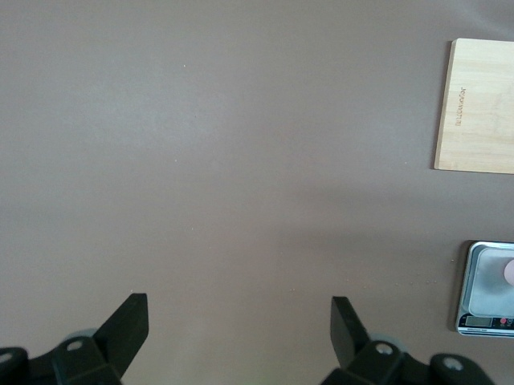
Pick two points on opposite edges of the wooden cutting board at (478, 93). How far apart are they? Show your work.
True span: about 24.5 cm
Opposite edges: (474, 171), (482, 40)
Apparent span = sqrt((482 - 474)^2 + (171 - 40)^2) = 131 px
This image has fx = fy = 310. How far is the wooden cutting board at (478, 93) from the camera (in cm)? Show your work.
Depth = focal length * true span / apparent span = 310 * 24.5 / 131 = 58.0 cm
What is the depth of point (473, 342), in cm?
66.8
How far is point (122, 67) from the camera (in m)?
0.574
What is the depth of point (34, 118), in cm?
58.3
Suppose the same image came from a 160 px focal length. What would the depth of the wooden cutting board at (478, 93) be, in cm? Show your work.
Depth = focal length * true span / apparent span = 160 * 24.5 / 131 = 29.9 cm
